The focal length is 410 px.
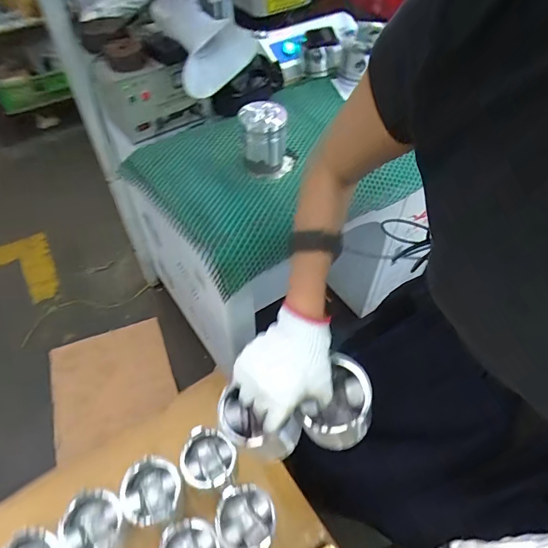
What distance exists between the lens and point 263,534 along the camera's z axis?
25.93 inches

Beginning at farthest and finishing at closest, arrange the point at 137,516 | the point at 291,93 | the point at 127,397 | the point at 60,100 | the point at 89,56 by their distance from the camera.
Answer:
the point at 60,100, the point at 127,397, the point at 291,93, the point at 89,56, the point at 137,516

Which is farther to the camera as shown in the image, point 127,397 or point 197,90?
point 127,397

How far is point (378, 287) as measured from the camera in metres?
1.34

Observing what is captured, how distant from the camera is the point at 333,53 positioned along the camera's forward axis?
43.00 inches

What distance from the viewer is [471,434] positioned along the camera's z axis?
0.44 metres

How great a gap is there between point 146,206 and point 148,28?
1.414ft

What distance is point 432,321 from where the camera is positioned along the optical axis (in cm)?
51.0

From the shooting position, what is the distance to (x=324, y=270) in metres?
0.47

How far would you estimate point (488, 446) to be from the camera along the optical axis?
0.43 meters

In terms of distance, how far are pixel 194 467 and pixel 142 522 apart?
0.10m

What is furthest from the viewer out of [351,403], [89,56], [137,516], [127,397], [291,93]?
[127,397]

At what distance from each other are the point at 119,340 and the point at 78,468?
711 millimetres

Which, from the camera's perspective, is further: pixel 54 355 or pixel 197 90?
pixel 54 355

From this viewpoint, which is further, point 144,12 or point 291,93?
point 291,93

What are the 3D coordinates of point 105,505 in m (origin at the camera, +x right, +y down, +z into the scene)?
(-0.267, 0.365, 0.649)

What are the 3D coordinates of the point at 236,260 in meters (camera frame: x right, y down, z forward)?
(-0.067, -0.025, 0.736)

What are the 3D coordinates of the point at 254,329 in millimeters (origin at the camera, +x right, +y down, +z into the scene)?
(-55, 159, 1183)

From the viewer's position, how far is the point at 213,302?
1084 mm

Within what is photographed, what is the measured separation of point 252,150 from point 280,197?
11.4 cm

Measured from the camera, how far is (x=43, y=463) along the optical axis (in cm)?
173.2

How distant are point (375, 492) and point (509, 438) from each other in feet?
1.13

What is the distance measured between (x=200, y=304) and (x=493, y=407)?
0.80 m
